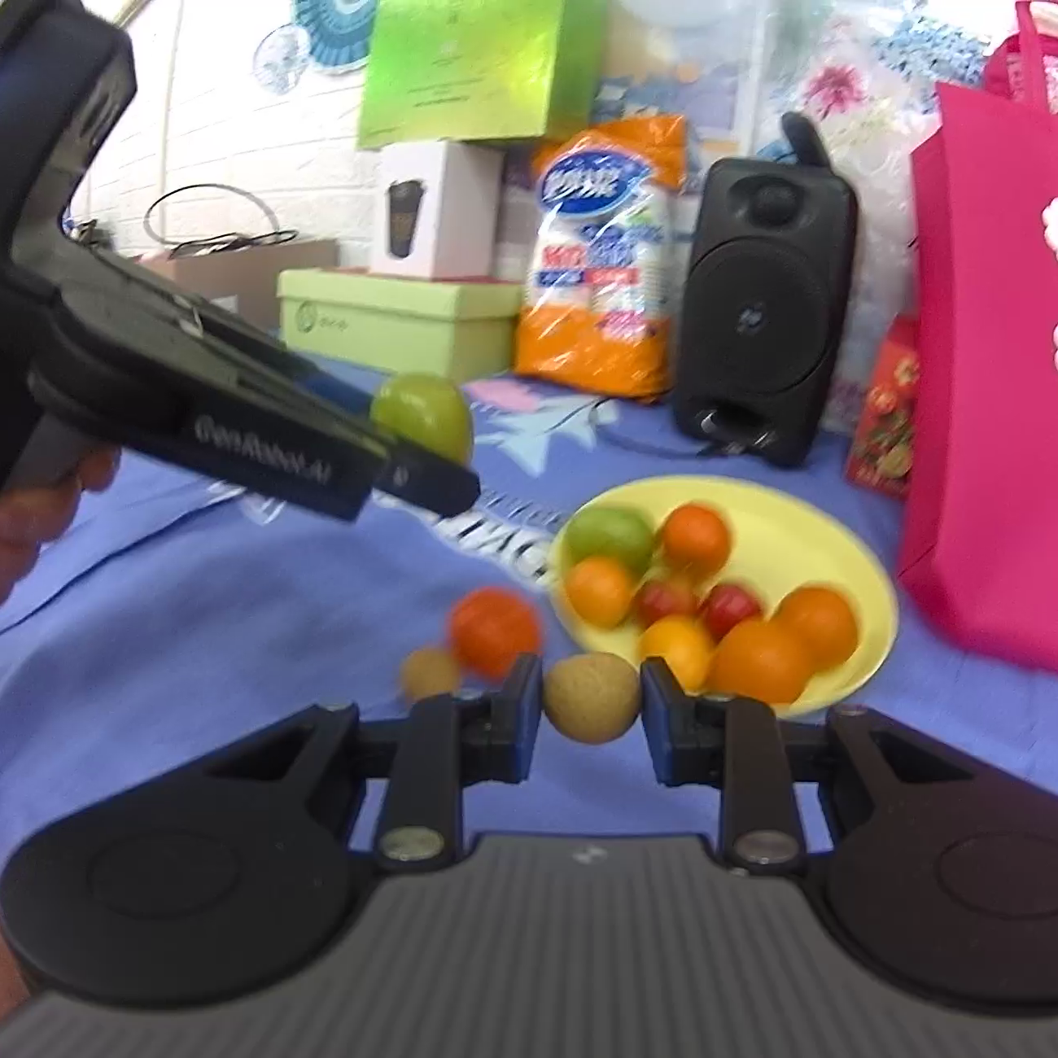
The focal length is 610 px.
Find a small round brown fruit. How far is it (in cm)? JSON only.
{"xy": [590, 697], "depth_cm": 12.3}
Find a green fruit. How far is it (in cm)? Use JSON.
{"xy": [608, 536], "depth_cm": 29.9}
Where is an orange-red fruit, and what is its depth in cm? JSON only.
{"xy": [494, 627], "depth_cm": 24.0}
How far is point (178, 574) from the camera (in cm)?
27.1
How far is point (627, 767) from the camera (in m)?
0.216
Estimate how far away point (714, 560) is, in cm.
30.4
